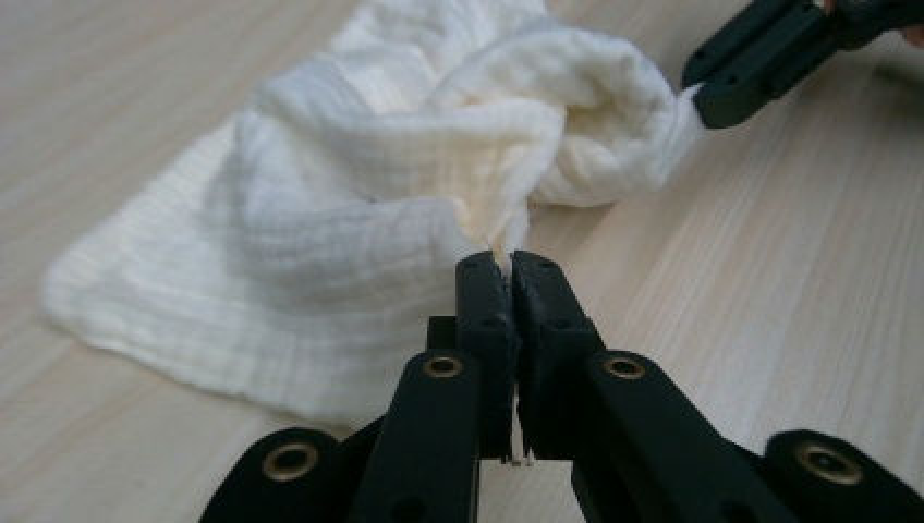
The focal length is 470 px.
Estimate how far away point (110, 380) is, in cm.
14.4
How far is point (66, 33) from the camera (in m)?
0.223
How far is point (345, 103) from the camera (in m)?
0.174
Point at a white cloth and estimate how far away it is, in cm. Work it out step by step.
Pixel: (260, 277)
Edges: (169, 374), (587, 31)
Size in the image = √((587 - 169)² + (374 - 31)²) = 541 px
Physical size ≈ 16.6 cm
Depth = focal length × physical size / size in the image = 470 × 16.6 / 541 = 14.4 cm
